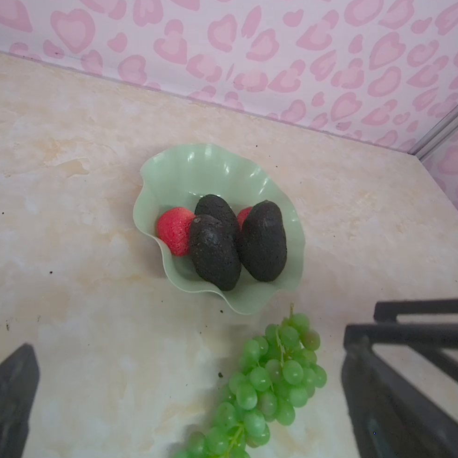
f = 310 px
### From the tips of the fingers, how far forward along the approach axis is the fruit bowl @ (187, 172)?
About 34.5 centimeters

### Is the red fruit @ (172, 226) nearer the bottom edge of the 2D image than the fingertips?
No

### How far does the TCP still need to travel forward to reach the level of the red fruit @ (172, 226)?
About 24.1 centimeters

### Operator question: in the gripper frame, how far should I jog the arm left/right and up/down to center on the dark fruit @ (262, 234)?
Right: 8.4 centimeters, then down: 10.9 centimeters

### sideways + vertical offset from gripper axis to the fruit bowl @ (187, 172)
Right: 0.5 centimeters, then down: 9.7 centimeters

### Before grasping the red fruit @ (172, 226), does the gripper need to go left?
Yes

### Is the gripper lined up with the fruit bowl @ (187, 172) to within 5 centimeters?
No

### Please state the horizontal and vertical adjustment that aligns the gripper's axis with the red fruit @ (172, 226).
Left: 1.4 centimeters, then down: 11.4 centimeters

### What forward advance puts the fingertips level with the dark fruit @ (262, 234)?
About 21.8 centimeters

